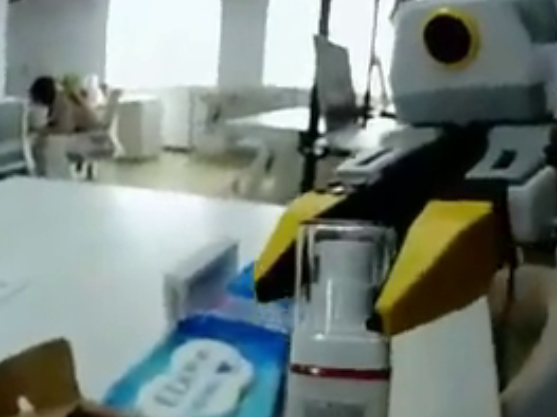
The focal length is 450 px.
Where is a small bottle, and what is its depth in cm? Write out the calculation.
Position in the image: (337, 352)
Edges: (287, 404), (386, 412)
Size in pixels = √((386 - 287)² + (412 - 404)²) = 99 px
Physical size ≈ 2.5 cm
Depth = focal length × physical size / size in pixels = 450 × 2.5 / 99 = 11.4 cm
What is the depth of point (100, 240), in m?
0.668
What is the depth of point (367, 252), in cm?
11.6
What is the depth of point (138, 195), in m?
0.897
